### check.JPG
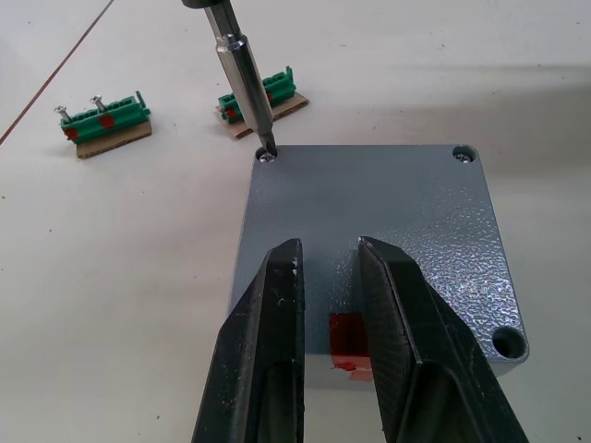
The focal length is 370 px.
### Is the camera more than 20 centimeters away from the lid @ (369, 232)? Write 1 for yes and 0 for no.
0

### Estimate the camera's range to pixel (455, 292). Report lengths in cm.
Approximately 9.8 centimeters

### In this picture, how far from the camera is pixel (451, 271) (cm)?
Approximately 10.1 centimeters

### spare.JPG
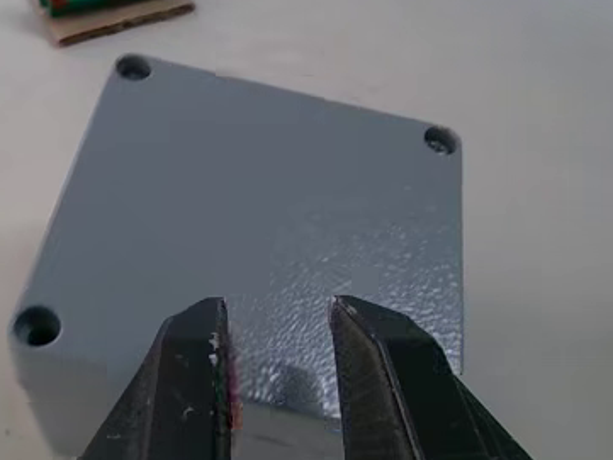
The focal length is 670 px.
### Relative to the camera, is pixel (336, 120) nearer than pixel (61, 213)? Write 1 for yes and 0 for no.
0

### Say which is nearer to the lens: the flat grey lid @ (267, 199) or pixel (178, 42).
The flat grey lid @ (267, 199)

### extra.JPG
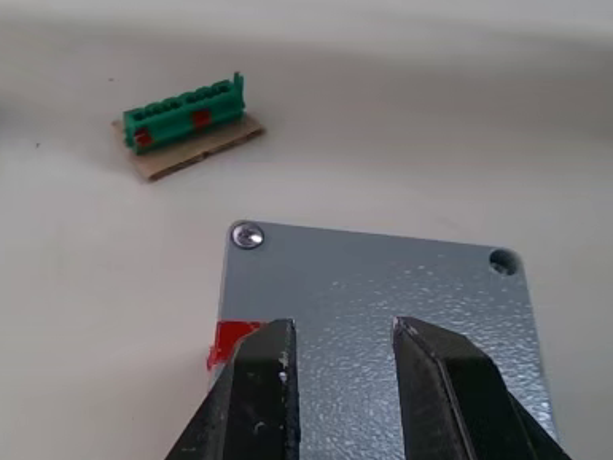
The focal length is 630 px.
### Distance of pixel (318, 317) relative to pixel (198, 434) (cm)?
Approximately 7.3 centimeters

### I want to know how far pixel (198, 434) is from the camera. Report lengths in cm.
Approximately 6.9 centimeters

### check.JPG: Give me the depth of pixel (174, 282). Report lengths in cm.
Approximately 16.7 centimeters

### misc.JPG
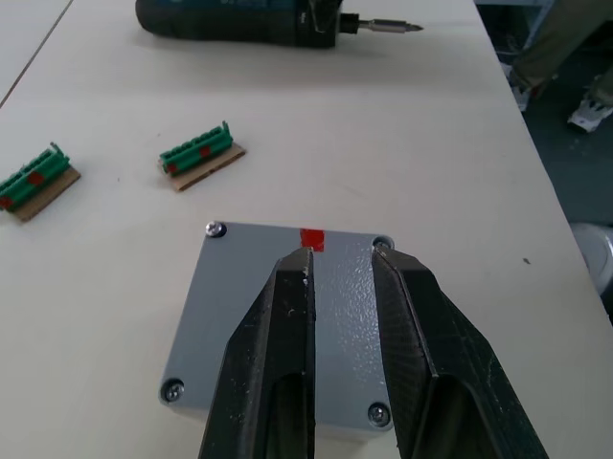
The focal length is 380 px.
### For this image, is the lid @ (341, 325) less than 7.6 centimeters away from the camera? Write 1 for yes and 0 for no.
0

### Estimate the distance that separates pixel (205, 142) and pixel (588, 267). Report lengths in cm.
Approximately 23.2 centimeters

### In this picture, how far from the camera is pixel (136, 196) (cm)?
Approximately 23.5 centimeters

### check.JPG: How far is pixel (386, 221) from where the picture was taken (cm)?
Approximately 11.0 centimeters

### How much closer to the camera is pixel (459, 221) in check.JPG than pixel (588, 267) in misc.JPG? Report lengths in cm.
9.7 centimeters

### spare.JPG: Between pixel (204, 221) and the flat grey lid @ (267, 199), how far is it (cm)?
Approximately 1.4 centimeters

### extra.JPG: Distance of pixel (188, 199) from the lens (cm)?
Approximately 22.8 centimeters

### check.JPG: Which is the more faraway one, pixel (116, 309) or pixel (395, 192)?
Pixel (116, 309)

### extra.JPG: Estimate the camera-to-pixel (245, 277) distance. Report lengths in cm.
Approximately 14.2 centimeters

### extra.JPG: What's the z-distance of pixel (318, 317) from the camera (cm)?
Approximately 14.0 centimeters

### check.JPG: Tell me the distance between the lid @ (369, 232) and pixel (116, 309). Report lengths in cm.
Approximately 12.1 centimeters

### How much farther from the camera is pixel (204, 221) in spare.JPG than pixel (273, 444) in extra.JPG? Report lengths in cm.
6.2 centimeters

